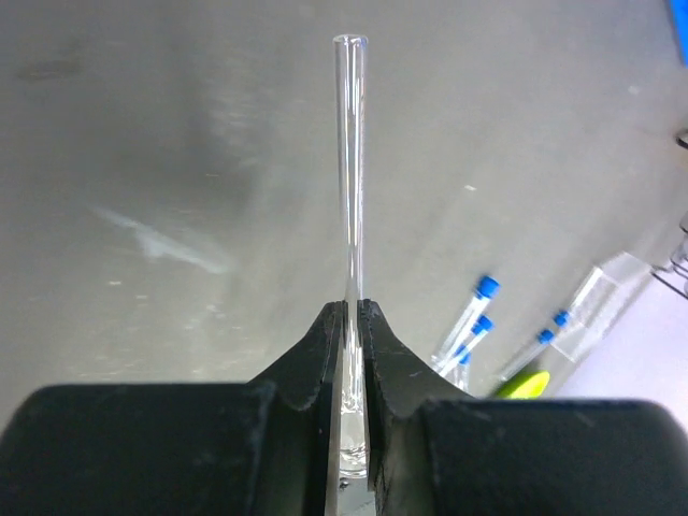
Q1. Where along the depth axis is the spot at [281, 381], counting from the camera?
[A] 8 cm
[B] 2 cm
[C] 4 cm
[D] 1 cm
A1. A

Q2. Where along the depth axis is the spot at [58, 370], counting from the camera?
[A] 16 cm
[B] 11 cm
A2. A

Q3. Where along the depth axis is the spot at [203, 374], counting from the camera?
[A] 20 cm
[B] 32 cm
[C] 13 cm
[D] 8 cm
A3. A

Q4. Where along the depth axis is the spot at [242, 54], counting from the camera?
[A] 7 cm
[B] 13 cm
A4. B

Q5. Where along the depth axis is the spot at [519, 410], counting from the camera?
[A] 6 cm
[B] 1 cm
[C] 2 cm
[D] 3 cm
A5. D

Q6. Where along the depth axis is the spot at [310, 178], counting from the camera?
[A] 17 cm
[B] 34 cm
[C] 24 cm
[D] 12 cm
A6. A

